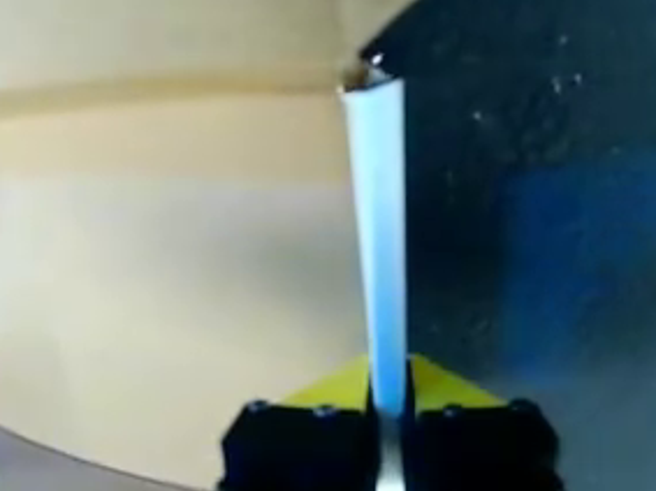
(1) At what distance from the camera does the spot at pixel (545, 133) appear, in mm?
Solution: Its depth is about 97 mm.
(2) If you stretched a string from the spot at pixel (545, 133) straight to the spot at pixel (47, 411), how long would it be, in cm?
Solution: Somewhere around 19.9 cm.
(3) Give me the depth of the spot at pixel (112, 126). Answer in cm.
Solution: I'd say 11.6 cm.
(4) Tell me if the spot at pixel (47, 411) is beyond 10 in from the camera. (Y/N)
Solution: N.
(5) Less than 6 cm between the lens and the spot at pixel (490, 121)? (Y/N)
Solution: N.
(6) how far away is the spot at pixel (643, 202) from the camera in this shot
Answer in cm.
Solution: Roughly 9.7 cm.
